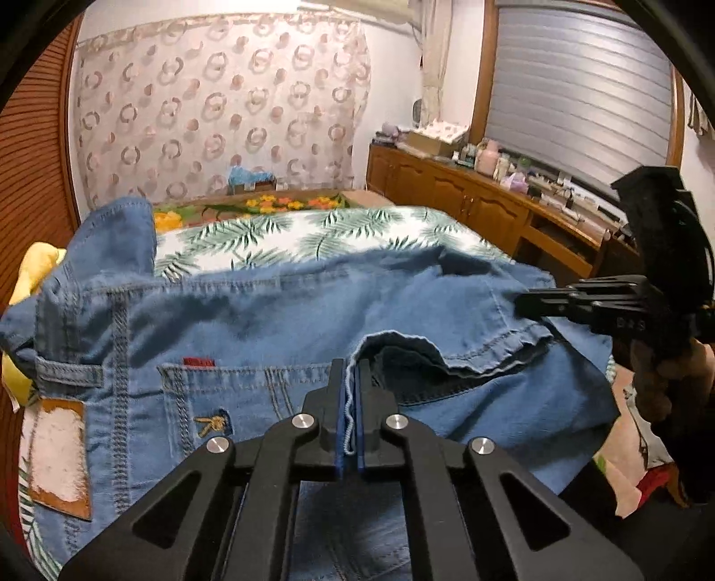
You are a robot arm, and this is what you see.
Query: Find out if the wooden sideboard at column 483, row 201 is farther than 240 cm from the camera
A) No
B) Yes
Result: A) No
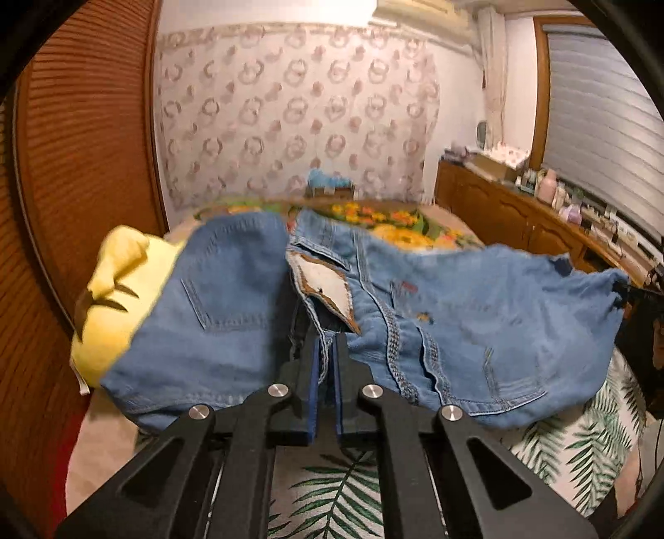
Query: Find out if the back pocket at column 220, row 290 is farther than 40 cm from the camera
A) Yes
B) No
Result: B) No
